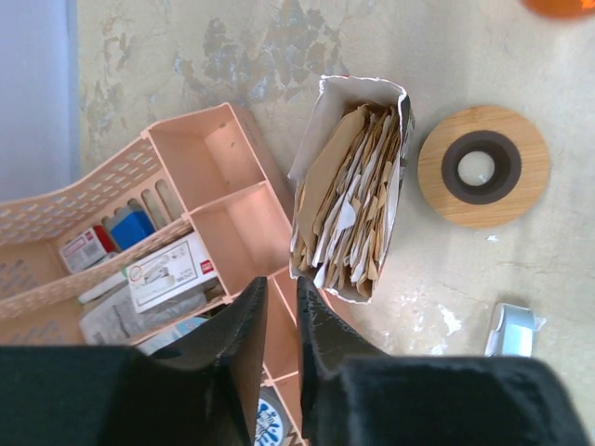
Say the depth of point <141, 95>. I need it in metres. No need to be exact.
That's 0.41 metres.
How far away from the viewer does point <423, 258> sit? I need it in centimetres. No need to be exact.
Somewhere near 34 centimetres.
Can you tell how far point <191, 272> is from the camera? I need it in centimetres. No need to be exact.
The camera is 36 centimetres from point <191, 272>.
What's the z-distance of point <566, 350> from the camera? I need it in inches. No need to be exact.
13 inches or so.
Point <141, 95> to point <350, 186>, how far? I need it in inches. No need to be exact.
Close to 12 inches.
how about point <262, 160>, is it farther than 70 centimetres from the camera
no
